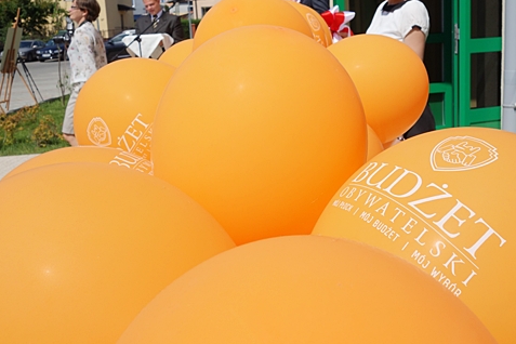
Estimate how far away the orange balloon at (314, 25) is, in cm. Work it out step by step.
Edge pixels: (292, 0), (325, 47)
True span ≈ 35.3 cm
Span in pixels = √((325 - 292)² + (47 - 0)²) = 57 px
Focal length ≈ 520 px
Depth = focal length · true span / span in pixels = 520 · 35.3 / 57 = 322.0 cm
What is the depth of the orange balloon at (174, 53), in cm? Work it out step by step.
Edge pixels: (192, 38), (168, 64)
True span ≈ 21.9 cm
Span in pixels = √((192 - 168)² + (64 - 38)²) = 35 px
Depth = focal length · true span / span in pixels = 520 · 21.9 / 35 = 325.4 cm
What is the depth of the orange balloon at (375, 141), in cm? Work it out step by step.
Edge pixels: (367, 125), (367, 160)
True span ≈ 14.3 cm
Span in pixels = 160 - 125 = 35 px
Depth = focal length · true span / span in pixels = 520 · 14.3 / 35 = 212.5 cm
